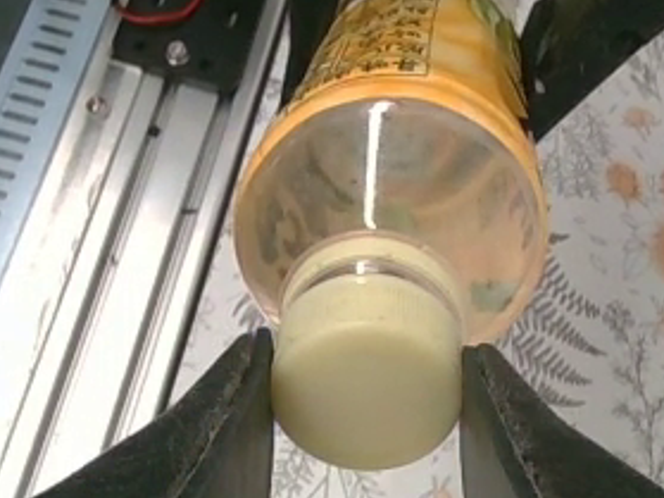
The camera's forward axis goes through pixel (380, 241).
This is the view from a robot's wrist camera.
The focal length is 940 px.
<question>I need the 3D location of the bottle in the camera's coordinate frame (x right, y down, z forward). What is it in mm?</question>
<answer>(1, -7, 165)</answer>
